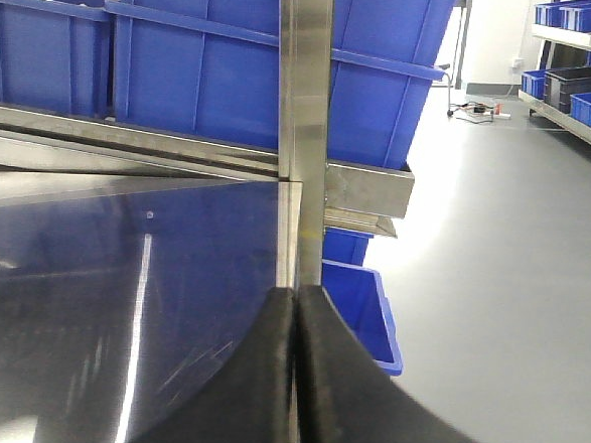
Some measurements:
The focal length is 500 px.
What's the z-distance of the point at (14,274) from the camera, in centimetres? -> Depth: 44.2 cm.
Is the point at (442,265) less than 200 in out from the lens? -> yes
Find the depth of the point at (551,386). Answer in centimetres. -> Looks like 142.5 cm.
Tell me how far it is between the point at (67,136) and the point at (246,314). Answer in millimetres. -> Approximately 463 mm.
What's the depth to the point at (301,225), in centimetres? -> Approximately 69.3 cm.
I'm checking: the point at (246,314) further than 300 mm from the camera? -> yes
